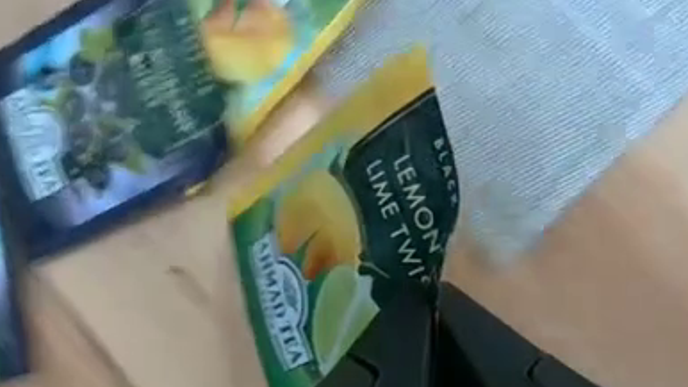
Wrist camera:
### What is the depth value of the spot at (487, 75)? Measure in cm.
About 14.3cm.

### What depth does the camera see the spot at (590, 252) at? Measure in cm.
About 13.2cm.

### Could you figure out which of the spot at (562, 225) and the spot at (139, 113) is farther away?
The spot at (139, 113).

